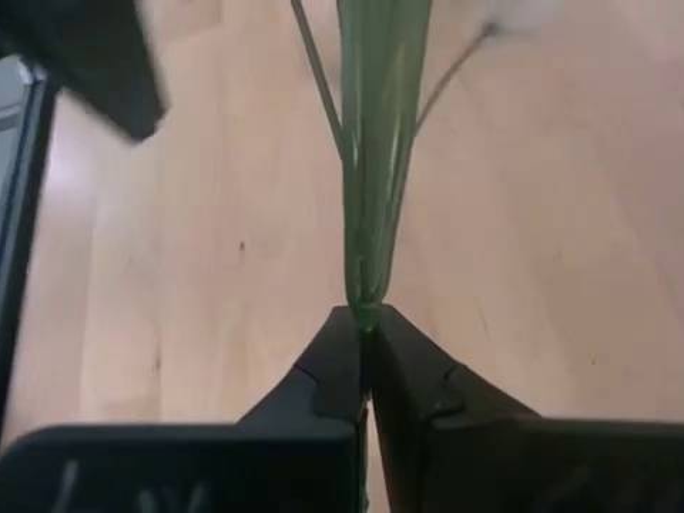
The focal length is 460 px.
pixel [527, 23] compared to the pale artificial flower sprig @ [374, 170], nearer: the pale artificial flower sprig @ [374, 170]
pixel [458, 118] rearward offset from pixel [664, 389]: 2.7 inches
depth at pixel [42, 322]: 9.9 inches
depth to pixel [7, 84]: 63.1 inches
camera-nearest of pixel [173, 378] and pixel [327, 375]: pixel [327, 375]
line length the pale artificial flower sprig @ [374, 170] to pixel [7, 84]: 80.7 inches
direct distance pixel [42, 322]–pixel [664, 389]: 12.0 inches
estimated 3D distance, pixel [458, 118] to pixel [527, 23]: 3.0 inches
